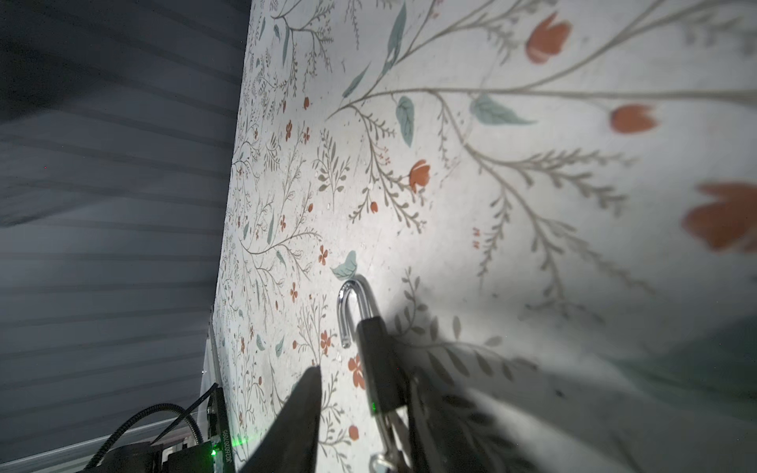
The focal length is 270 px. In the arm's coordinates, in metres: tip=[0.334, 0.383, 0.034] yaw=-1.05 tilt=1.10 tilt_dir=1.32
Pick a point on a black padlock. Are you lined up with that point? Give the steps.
Black padlock: at (379, 368)
Spot straight below the gripper: (386, 376)
Error right in the picture ~ -0.003 m
Error up in the picture ~ 0.001 m
Picture right, in the arm's axes = (cos(yaw), sin(yaw)) = (cos(-1.05), sin(-1.05)) = (0.498, -0.867)
Picture up, in the arm's axes = (-sin(yaw), cos(yaw)) = (0.867, 0.498)
Move = error right * picture right + error up * picture up = -0.003 * (0.498, -0.867) + 0.001 * (0.867, 0.498) = (-0.001, 0.003) m
Goal = tip + move = (0.334, 0.383) + (-0.001, 0.003) = (0.333, 0.386) m
Length of the move = sqrt((-0.001)**2 + 0.003**2) = 0.003 m
Lined up (within 0.02 m)? 0.003 < 0.02, so yes
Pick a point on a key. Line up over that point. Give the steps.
Key: at (389, 428)
Spot straight below the gripper: (386, 376)
Error right in the picture ~ -0.005 m
Error up in the picture ~ -0.020 m
Picture right, in the arm's axes = (cos(yaw), sin(yaw)) = (cos(-1.05), sin(-1.05)) = (0.498, -0.867)
Picture up, in the arm's axes = (-sin(yaw), cos(yaw)) = (0.867, 0.498)
Move = error right * picture right + error up * picture up = -0.005 * (0.498, -0.867) + (-0.020) * (0.867, 0.498) = (-0.020, -0.006) m
Goal = tip + move = (0.334, 0.383) + (-0.020, -0.006) = (0.314, 0.377) m
Length of the move = sqrt((-0.020)**2 + (-0.006)**2) = 0.021 m
Lined up already (within 0.02 m)? 0.021 >= 0.02, so no
